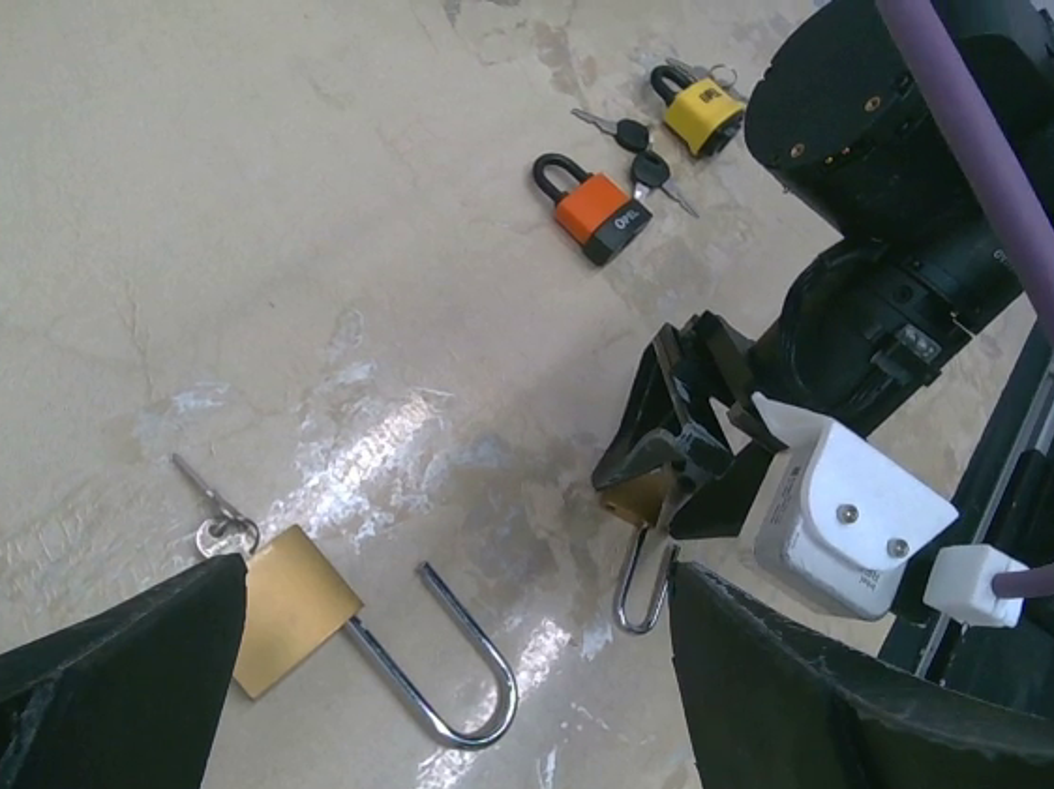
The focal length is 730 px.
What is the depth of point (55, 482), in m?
0.284
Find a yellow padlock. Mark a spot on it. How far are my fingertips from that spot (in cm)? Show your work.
Where the fingertips would meet: at (453, 576), depth ≈ 14.8 cm
Yellow padlock: at (704, 113), depth ≈ 46.3 cm
Forward = object depth - fingertip depth = 46.3 - 14.8 = 31.5 cm
Right of the fingertips ≈ 14.2 cm
Down from the fingertips ≈ -24.3 cm
Distance = sqrt(forward^2 + right^2 + down^2) = sqrt(31.5^2 + 14.2^2 + (-24.3)^2) = 42.2 cm
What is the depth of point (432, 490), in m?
0.342
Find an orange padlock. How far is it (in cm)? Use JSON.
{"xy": [601, 216], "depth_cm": 41.0}
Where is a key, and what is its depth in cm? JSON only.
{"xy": [629, 132], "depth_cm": 46.4}
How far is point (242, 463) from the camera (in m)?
0.314
